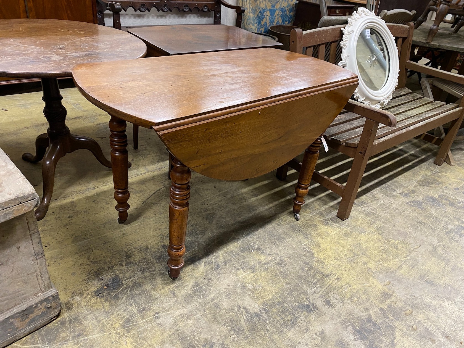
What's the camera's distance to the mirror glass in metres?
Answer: Approximately 2.68 m
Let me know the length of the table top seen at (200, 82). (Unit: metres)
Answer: Approximately 1.13 m
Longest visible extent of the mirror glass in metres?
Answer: Approximately 0.36 m
